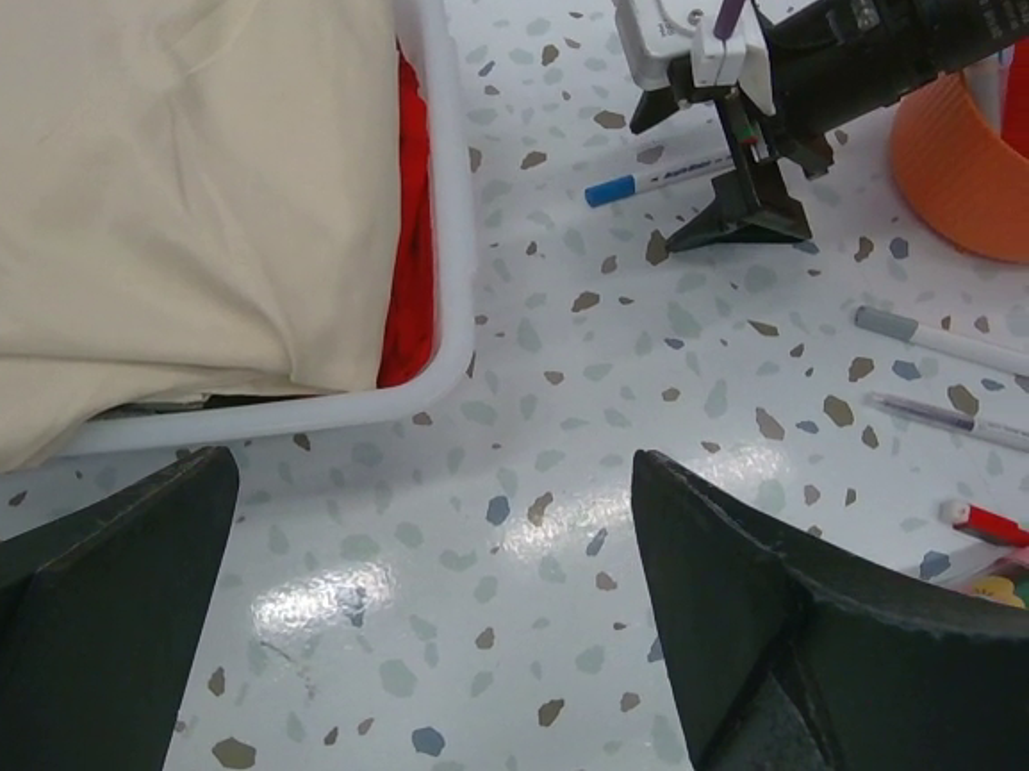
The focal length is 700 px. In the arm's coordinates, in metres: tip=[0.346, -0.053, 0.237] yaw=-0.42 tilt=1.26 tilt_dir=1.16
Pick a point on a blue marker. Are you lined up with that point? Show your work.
Blue marker: pixel (594, 195)
Where the gripper would land if it went straight down: (471, 578)
Offset right in the picture: about 0.080 m
Offset up in the picture: about 0.226 m
Picture right, in the arm's axes = (cos(yaw), sin(yaw)) = (cos(-0.42), sin(-0.42)) = (0.913, -0.408)
Picture up, in the arm's axes = (-sin(yaw), cos(yaw)) = (0.408, 0.913)
Move = offset right * picture right + offset up * picture up = 0.080 * (0.913, -0.408) + 0.226 * (0.408, 0.913) = (0.165, 0.174) m
Goal = tip + move = (0.346, -0.053) + (0.165, 0.174) = (0.511, 0.121) m
Distance to move = sqrt(0.165^2 + 0.174^2) = 0.240 m
Lined up (within 0.02 m)? 0.240 >= 0.02, so no
